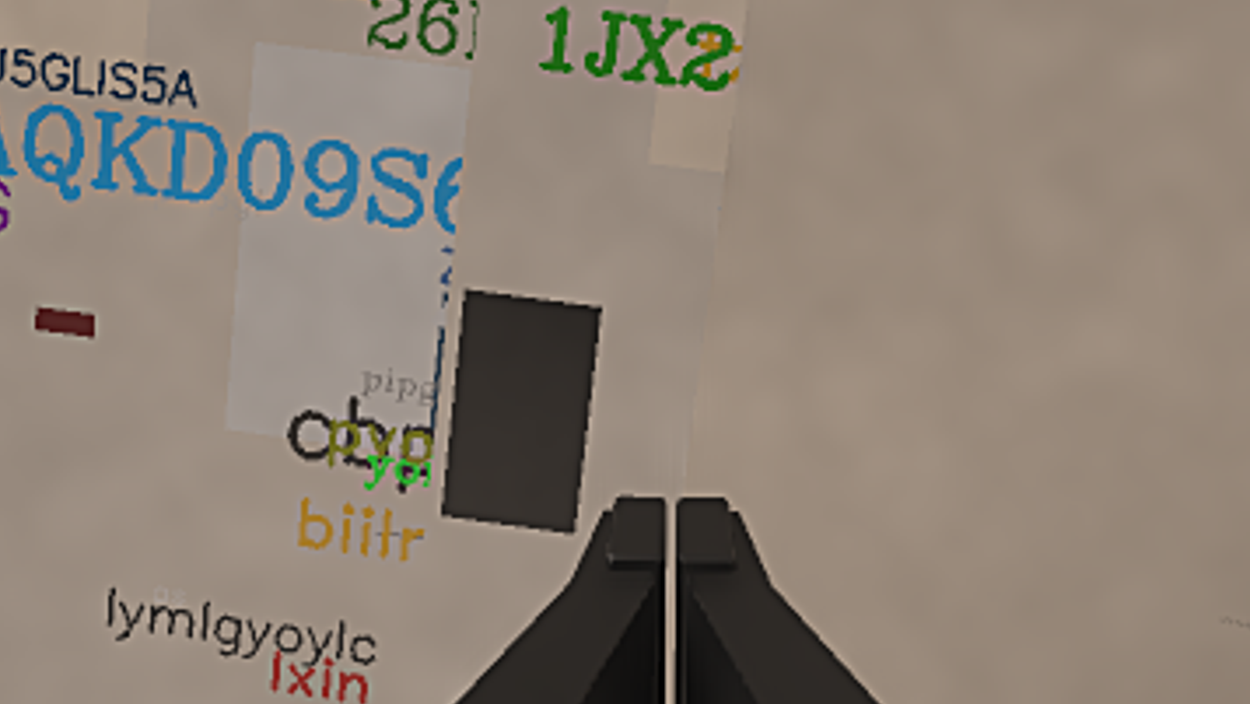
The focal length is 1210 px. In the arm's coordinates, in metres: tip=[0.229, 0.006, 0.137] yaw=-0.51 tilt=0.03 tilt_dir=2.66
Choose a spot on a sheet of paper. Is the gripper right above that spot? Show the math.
Sheet of paper: at (106, 166)
Going straight down, the gripper lands at: (687, 404)
Offset right in the picture: about -0.094 m
Offset up in the picture: about 0.038 m
Picture right, in the arm's axes = (cos(yaw), sin(yaw)) = (cos(-0.51), sin(-0.51)) = (0.873, -0.488)
Picture up, in the arm's axes = (-sin(yaw), cos(yaw)) = (0.488, 0.873)
Move = offset right * picture right + offset up * picture up = -0.094 * (0.873, -0.488) + 0.038 * (0.488, 0.873) = (-0.064, 0.079) m
Target = tip + move = (0.229, 0.006) + (-0.064, 0.079) = (0.165, 0.085) m
Length of the move = sqrt((-0.064)^2 + 0.079^2) = 0.102 m
Lined up (within 0.02 m)? 0.102 >= 0.02, so no
